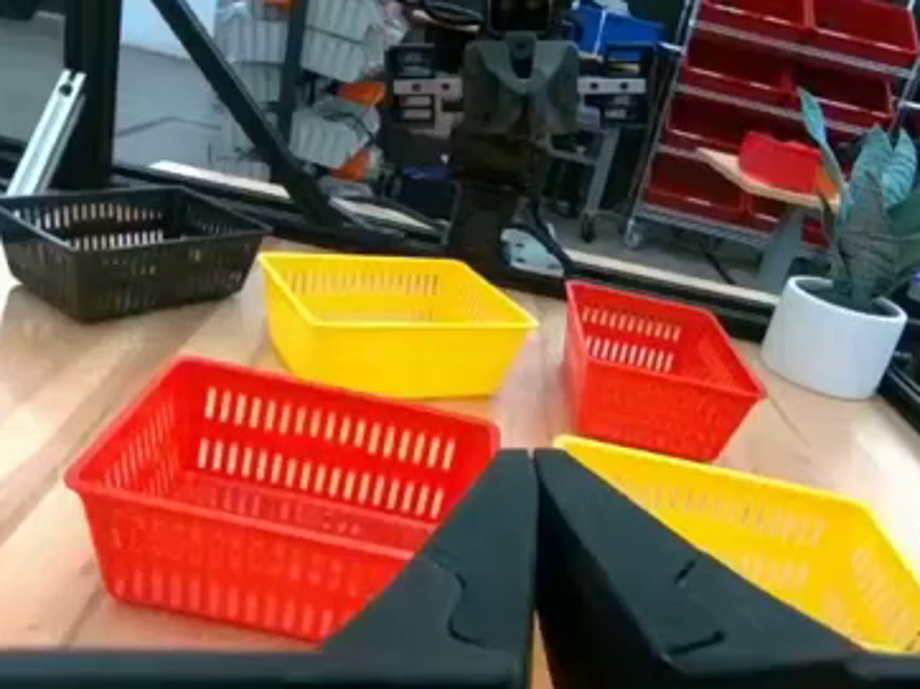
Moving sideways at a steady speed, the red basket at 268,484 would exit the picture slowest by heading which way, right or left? right
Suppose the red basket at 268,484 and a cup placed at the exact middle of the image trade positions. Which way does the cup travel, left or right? left
